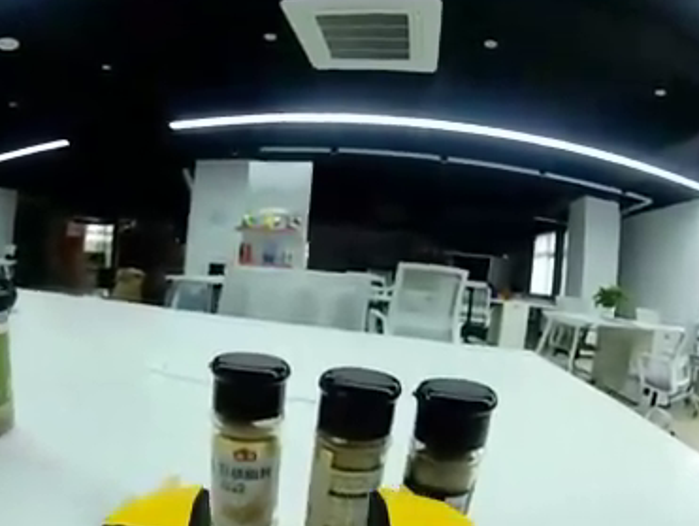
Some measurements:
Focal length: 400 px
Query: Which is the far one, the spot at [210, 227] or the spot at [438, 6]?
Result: spot at [210, 227]
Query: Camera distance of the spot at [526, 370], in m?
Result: 0.75
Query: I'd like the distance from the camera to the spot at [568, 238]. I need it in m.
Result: 5.75
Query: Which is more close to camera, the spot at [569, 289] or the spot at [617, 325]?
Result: spot at [617, 325]
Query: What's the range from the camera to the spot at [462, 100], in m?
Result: 3.32
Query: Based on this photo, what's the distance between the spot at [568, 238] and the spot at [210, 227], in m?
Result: 5.46
